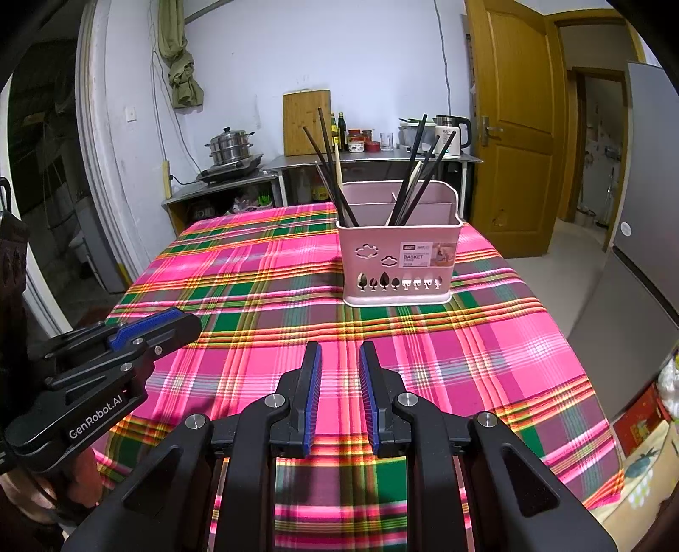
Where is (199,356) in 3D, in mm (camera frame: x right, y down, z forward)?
(-176, 89, 291)

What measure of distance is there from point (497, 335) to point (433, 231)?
149 mm

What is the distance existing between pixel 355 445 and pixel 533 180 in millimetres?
1911

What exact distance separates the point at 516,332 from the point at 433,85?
5.843 ft

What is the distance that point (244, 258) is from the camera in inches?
19.01

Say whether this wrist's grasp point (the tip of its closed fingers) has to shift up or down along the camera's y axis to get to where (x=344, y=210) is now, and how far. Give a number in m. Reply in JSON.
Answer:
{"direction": "up", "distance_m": 0.128}

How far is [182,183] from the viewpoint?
4.660ft

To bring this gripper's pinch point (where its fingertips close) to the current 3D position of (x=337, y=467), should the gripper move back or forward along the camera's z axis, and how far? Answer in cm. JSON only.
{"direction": "forward", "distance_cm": 5.1}

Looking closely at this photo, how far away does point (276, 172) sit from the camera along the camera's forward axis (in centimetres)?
124.7

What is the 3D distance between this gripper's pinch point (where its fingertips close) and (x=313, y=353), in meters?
0.023

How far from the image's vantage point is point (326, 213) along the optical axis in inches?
25.12

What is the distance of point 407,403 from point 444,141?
4.686 ft

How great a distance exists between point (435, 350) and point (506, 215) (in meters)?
1.655

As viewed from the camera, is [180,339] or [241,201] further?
[241,201]

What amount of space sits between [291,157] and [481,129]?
117.8 cm

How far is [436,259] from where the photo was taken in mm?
297

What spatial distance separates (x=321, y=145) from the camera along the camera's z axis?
1.503m

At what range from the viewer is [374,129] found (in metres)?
1.494

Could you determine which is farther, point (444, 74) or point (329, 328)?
point (444, 74)

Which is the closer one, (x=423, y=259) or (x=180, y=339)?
(x=180, y=339)

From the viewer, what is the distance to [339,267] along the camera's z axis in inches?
16.60

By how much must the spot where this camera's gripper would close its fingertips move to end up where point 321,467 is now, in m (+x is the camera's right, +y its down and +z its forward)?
(-0.015, 0.116, 0.052)

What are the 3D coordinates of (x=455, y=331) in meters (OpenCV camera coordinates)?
(0.140, 0.055, 0.287)

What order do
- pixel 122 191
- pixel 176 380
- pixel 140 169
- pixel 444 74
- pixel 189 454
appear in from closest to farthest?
pixel 189 454 → pixel 176 380 → pixel 122 191 → pixel 140 169 → pixel 444 74

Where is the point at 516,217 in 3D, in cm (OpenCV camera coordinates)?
(123.2, -47.4, 145.7)

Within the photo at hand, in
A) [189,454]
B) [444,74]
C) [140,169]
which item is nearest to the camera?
[189,454]

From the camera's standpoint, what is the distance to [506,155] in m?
1.215
